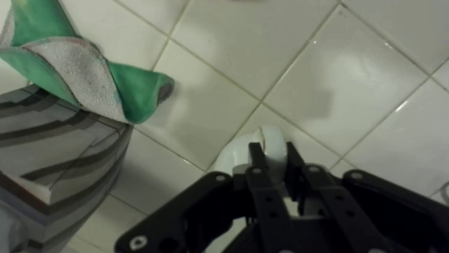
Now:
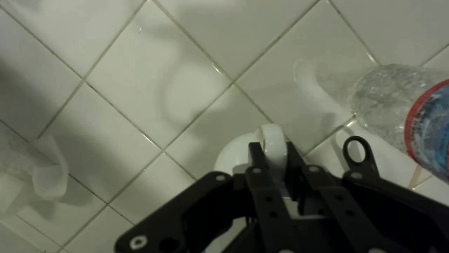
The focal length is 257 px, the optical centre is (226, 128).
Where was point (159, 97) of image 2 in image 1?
hidden
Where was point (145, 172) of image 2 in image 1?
hidden
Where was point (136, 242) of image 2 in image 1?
on the gripper
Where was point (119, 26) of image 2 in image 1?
[235, 128]
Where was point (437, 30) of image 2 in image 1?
out of view
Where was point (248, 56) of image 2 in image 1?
[357, 136]
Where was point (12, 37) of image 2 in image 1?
[142, 148]
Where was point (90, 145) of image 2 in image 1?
hidden
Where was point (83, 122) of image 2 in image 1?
hidden
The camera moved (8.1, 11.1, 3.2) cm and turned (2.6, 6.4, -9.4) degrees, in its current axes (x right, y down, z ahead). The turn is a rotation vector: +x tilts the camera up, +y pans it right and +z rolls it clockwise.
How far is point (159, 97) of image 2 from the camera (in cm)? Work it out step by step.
Match in image 1: hidden, so can't triangulate
Depth ≈ 27.4 cm
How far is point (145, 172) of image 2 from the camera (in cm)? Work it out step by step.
Match in image 1: hidden, so can't triangulate
Depth ≈ 31.0 cm
